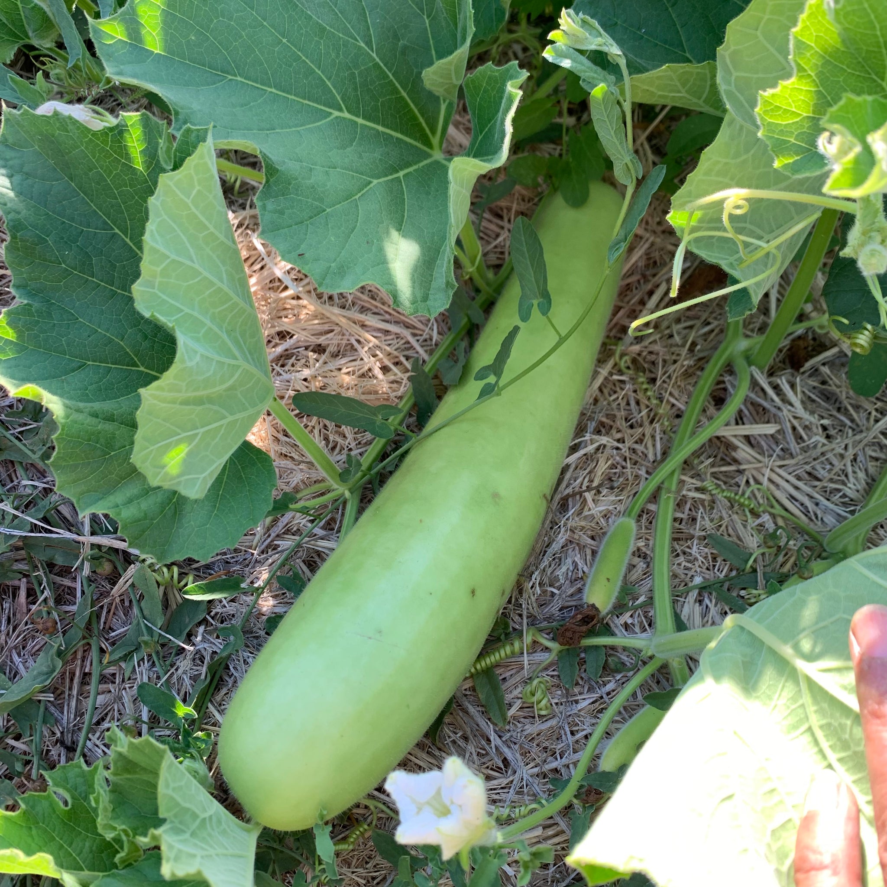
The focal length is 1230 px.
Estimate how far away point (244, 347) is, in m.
0.64
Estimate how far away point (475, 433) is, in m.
0.72
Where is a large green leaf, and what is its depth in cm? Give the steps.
Position in the image: (201, 331)
Opposite edges: (196, 151), (199, 496)
Apparent size = sqrt((199 - 196)^2 + (496 - 151)^2) = 345 px
True size ≈ 17.1 cm
Depth = focal length * true size / apparent size = 1230 * 17.1 / 345 = 61.0 cm
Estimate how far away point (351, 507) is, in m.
0.75
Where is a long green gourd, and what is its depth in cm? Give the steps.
Position in the image: (423, 560)
Opposite edges: (268, 821), (618, 196)
Apparent size = sqrt((618 - 268)^2 + (821 - 196)^2) = 716 px
True size ≈ 39.8 cm
Depth = focal length * true size / apparent size = 1230 * 39.8 / 716 = 68.4 cm
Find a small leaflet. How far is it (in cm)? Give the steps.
Position in the image: (529, 270)
Opposite edges: (522, 215), (543, 316)
Apparent size = sqrt((543 - 522)^2 + (316 - 215)^2) = 103 px
True size ≈ 5.8 cm
Depth = focal length * true size / apparent size = 1230 * 5.8 / 103 = 69.3 cm
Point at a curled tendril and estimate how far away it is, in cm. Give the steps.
Position in the image: (742, 241)
Opposite edges: (628, 328), (850, 200)
Apparent size = sqrt((850 - 628)^2 + (328 - 200)^2) = 256 px
True size ≈ 12.5 cm
Depth = focal length * true size / apparent size = 1230 * 12.5 / 256 = 60.1 cm
